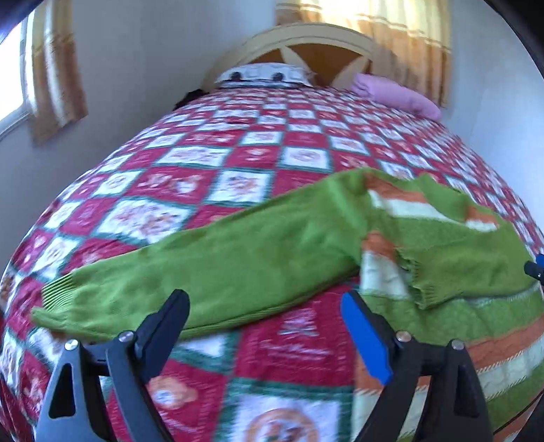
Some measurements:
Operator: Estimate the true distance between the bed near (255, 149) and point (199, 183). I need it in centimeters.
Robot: ~13.8 cm
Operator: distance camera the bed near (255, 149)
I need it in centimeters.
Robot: ~39.3 cm
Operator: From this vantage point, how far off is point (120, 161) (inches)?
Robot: ~15.7 in
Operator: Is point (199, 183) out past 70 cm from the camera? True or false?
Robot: false
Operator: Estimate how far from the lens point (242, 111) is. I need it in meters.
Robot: ~0.657 m
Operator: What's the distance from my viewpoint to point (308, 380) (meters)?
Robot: ~0.121 m
